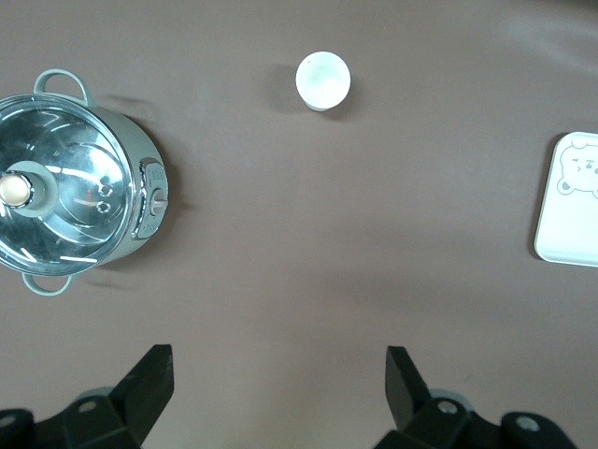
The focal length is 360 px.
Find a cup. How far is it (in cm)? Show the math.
Position in the image: (322, 79)
Edges: (310, 54), (335, 105)
Apparent size = √((335 - 310)² + (105 - 54)²) = 57 px
True size ≈ 7.8 cm
Depth = focal length · true size / apparent size = 360 · 7.8 / 57 = 49.3 cm
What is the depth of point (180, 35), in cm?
57.5
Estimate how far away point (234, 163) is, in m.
0.604
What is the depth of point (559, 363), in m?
0.660
